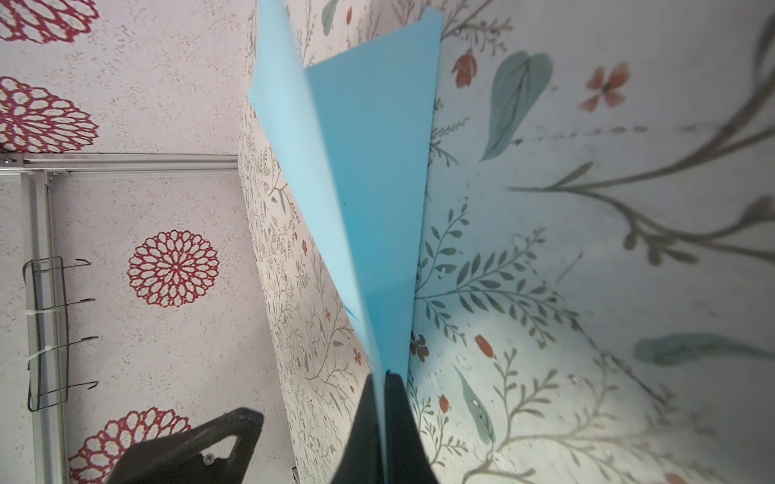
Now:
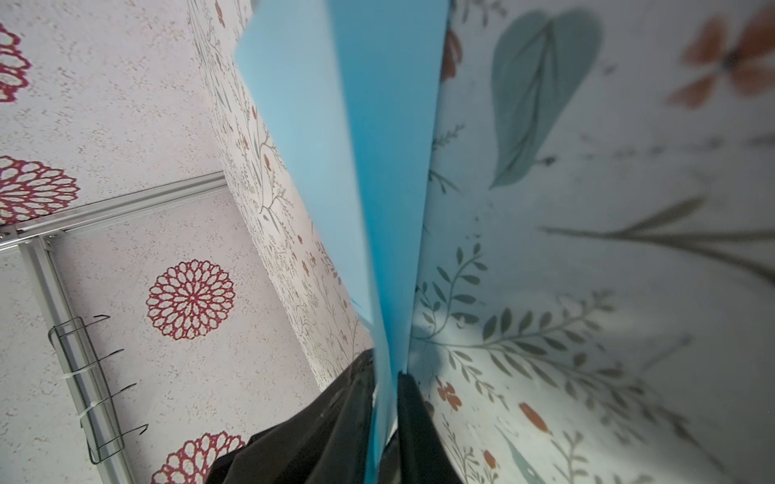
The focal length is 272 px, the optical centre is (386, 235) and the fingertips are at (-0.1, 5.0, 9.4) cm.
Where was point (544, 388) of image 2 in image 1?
[495, 316]
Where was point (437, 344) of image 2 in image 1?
[418, 298]
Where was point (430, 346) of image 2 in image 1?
[413, 303]
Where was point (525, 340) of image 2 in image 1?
[487, 277]
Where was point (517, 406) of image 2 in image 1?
[473, 340]
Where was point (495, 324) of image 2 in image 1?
[467, 268]
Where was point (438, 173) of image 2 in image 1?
[446, 151]
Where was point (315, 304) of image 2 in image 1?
[304, 285]
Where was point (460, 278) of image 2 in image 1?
[448, 233]
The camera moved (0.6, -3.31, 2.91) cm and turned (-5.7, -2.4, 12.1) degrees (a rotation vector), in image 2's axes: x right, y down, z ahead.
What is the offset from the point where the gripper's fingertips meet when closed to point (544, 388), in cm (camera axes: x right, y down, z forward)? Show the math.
Match in image 1: (495, 316)
Lens distortion: small
Corrected for the turn = (495, 316) rotated by (5.7, 2.4, -12.1) degrees = (518, 263)
Disparity in y = 263 − 388 = -125 px
Pixels from centre = 263 − 235 = 28 px
Depth = (focal length × move down − pixels from centre × move ahead) ÷ disparity = (272 × (-3.31) − 28 × 2.91) ÷ (-125) = (-900.32 − 81.48) ÷ (-125) = -981.8 ÷ (-125) = 7.9 cm
Right of the camera ≈ 4.6 cm
Down from the camera ≈ 4.2 cm
Offset = (right, down, depth) − fingertips = (4.6, 4.2, 7.9) − (-0.1, 5.0, 9.4) = (4.7, -0.8, -1.5) cm
Is that point where the fingertips would close? maybe
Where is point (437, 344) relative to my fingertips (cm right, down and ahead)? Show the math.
Match in image 1: (418, 298)
Lens distortion: small
Corrected for the turn = (418, 298) rotated by (5.7, 2.4, -12.1) degrees = (438, 261)
Disparity in y = 261 − 344 = -83 px
Pixels from centre = 261 − 235 = 26 px
Depth = (focal length × move down − pixels from centre × move ahead) ÷ disparity = (272 × (-3.31) − 26 × 2.91) ÷ (-83) = (-900.32 − 75.66) ÷ (-83) = -975.98 ÷ (-83) = 11.8 cm
Right of the camera ≈ 2.2 cm
Down from the camera ≈ 4.4 cm
Offset = (right, down, depth) − fingertips = (2.2, 4.4, 11.8) − (-0.1, 5.0, 9.4) = (2.3, -0.6, 2.4) cm
Is that point where the fingertips would close? no
